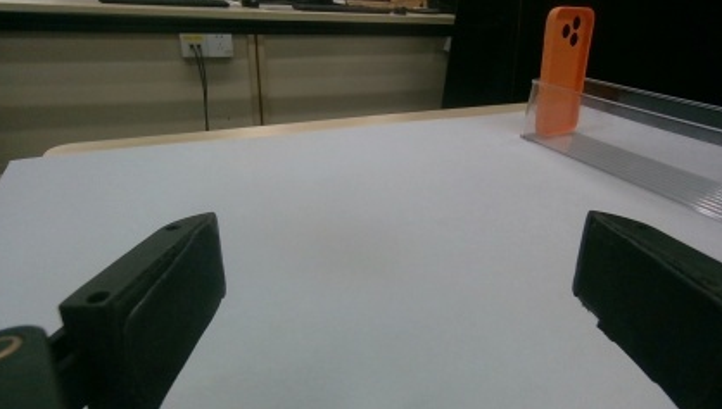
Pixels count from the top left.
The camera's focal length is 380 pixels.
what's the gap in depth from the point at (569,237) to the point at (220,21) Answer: 97.8 centimeters
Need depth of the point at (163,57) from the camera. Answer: 126.2 centimeters
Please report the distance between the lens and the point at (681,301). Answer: 6.9 centimeters
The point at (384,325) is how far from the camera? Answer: 20.7 centimeters
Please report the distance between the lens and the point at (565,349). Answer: 19.9 centimeters
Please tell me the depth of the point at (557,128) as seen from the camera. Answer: 44.2 centimeters
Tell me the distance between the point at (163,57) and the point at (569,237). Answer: 138.1 centimeters
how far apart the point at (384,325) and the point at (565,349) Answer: 9.7 centimeters
